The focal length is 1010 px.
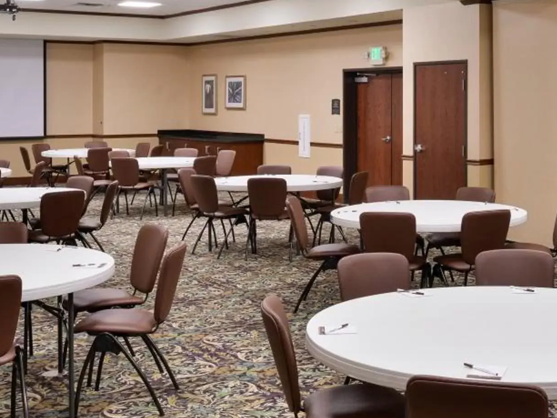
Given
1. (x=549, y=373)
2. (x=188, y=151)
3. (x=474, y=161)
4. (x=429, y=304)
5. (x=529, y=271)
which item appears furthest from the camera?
(x=188, y=151)

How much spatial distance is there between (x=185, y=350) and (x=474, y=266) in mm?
2043

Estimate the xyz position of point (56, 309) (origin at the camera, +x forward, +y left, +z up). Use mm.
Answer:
(6519, 1404, -645)

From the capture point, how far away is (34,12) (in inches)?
764

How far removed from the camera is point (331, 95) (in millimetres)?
16626

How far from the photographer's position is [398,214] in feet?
23.3

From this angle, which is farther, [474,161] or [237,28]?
[237,28]

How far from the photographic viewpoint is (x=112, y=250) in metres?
11.9

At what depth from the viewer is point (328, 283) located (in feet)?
31.1

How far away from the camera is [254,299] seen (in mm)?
8725

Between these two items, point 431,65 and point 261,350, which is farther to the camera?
point 431,65

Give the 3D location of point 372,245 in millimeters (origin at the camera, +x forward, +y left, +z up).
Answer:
(7195, -676, -261)

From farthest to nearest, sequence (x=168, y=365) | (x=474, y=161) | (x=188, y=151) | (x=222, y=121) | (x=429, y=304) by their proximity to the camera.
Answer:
1. (x=222, y=121)
2. (x=188, y=151)
3. (x=474, y=161)
4. (x=168, y=365)
5. (x=429, y=304)

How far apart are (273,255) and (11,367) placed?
5385 mm

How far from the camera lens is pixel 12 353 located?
4.81 m

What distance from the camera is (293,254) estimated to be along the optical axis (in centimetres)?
1135

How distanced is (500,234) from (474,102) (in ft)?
16.0

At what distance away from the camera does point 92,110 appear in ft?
71.0

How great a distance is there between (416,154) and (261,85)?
6.50 m

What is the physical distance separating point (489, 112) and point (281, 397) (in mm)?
7031

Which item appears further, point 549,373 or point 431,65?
point 431,65

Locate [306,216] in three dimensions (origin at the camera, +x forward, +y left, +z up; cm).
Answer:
(1007, -28, -8)

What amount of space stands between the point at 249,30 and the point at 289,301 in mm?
9761
